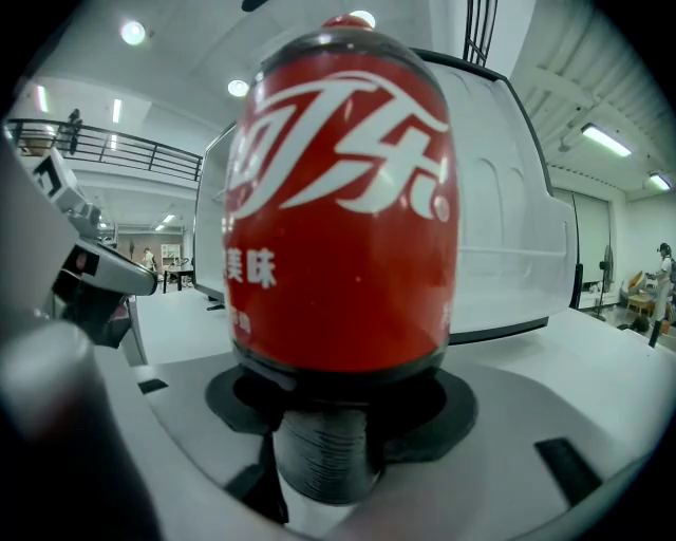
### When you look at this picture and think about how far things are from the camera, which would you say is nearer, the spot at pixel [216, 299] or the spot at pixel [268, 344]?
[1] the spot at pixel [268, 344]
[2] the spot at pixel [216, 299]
[1] the spot at pixel [268, 344]

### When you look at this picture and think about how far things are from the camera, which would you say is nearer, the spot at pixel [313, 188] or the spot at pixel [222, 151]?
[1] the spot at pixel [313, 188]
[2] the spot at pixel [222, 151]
[1] the spot at pixel [313, 188]

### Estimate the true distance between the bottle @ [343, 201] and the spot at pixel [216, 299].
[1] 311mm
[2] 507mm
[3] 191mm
[2] 507mm

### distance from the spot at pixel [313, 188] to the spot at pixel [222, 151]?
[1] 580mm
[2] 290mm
[1] 580mm

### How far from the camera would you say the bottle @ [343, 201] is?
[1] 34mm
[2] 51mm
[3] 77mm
[2] 51mm

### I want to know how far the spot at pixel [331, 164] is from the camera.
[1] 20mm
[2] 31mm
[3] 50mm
[3] 50mm

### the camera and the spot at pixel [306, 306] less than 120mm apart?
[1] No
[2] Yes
[2] Yes

